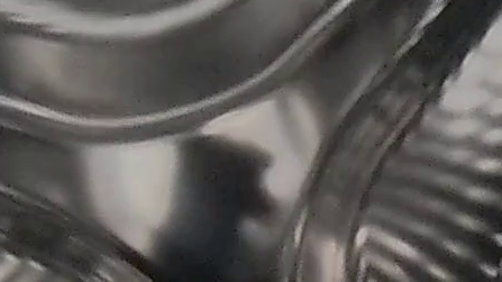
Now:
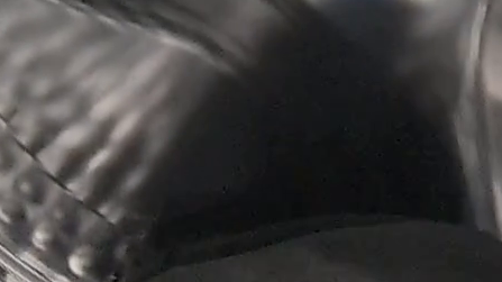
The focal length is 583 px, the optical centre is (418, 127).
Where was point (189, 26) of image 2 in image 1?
[55, 262]
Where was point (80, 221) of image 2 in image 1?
out of view
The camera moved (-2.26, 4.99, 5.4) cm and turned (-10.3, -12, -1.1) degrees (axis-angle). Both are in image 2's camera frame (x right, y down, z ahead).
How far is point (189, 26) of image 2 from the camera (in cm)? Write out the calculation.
Same point in image 1: (55, 262)
Lens distortion: too large to triangulate
Estimated depth ~ 20.5 cm
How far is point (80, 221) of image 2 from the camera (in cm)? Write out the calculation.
Same point in image 1: out of view, so can't triangulate
Estimated depth ~ 26.5 cm
